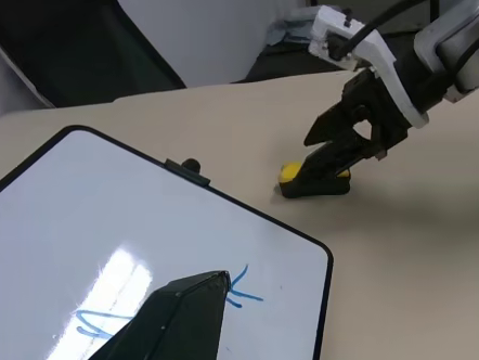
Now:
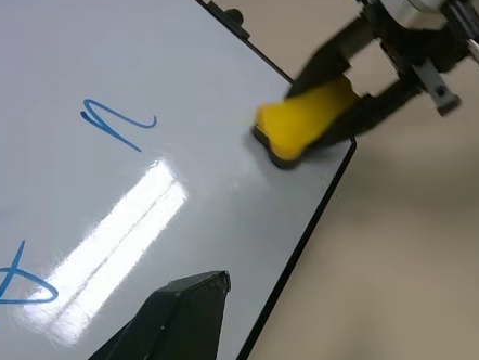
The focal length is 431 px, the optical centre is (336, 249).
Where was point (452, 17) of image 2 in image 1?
moved
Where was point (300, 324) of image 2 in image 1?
out of view
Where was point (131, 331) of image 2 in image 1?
on the gripper
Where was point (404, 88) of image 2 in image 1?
moved
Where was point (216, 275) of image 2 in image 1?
on the gripper
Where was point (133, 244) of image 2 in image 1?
out of view
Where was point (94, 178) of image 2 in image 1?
out of view
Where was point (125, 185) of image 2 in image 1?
out of view
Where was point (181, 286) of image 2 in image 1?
on the gripper
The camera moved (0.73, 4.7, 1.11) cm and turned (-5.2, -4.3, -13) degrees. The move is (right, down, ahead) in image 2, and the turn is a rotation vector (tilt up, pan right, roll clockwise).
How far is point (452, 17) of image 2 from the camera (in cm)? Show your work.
Same point in image 1: it moved, so can't triangulate
Depth by eye ≈ 18.2 cm
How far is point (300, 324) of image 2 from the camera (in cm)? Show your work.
Same point in image 1: out of view, so can't triangulate
Depth by eye ≈ 20.8 cm
